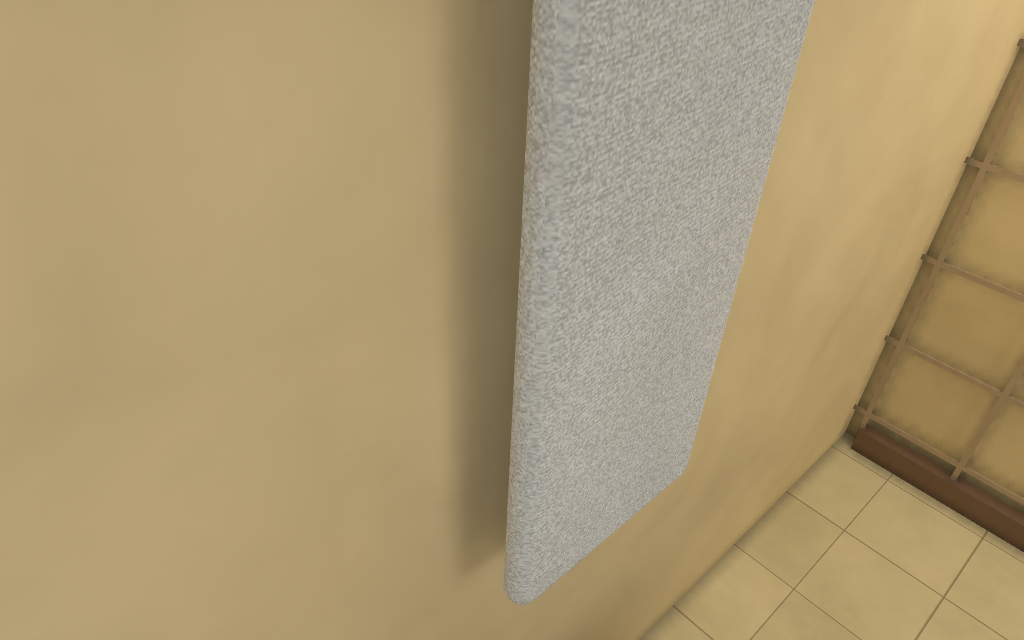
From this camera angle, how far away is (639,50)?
0.549m

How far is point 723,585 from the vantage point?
2.053m

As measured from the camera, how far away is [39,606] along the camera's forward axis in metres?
0.558

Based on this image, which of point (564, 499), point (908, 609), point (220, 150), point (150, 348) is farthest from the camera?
point (908, 609)

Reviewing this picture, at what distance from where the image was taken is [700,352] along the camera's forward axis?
926 millimetres

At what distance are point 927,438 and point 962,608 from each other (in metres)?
0.531

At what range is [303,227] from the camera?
1.838 ft

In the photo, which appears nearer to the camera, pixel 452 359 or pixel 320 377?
pixel 320 377

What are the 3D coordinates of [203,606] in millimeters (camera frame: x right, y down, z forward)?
(-293, 272, 686)

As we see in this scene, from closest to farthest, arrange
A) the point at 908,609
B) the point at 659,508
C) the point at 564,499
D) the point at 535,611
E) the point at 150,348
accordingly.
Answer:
1. the point at 150,348
2. the point at 564,499
3. the point at 535,611
4. the point at 659,508
5. the point at 908,609

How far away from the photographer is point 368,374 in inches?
27.23

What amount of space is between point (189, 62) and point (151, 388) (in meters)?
0.238

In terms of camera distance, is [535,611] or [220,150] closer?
[220,150]

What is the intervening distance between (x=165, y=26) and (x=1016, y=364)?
7.578ft

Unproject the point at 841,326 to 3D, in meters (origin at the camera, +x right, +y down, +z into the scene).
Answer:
(0.835, 0.016, 1.828)

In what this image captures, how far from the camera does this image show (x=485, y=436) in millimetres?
893

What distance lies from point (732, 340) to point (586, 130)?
2.876 ft

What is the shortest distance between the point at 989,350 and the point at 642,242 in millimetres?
1872

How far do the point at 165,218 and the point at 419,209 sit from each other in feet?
0.713

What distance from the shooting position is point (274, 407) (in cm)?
62.8

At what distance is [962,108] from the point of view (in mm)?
1650

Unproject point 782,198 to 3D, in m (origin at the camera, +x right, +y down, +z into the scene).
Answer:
(0.442, -0.199, 1.180)

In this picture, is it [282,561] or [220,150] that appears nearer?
[220,150]
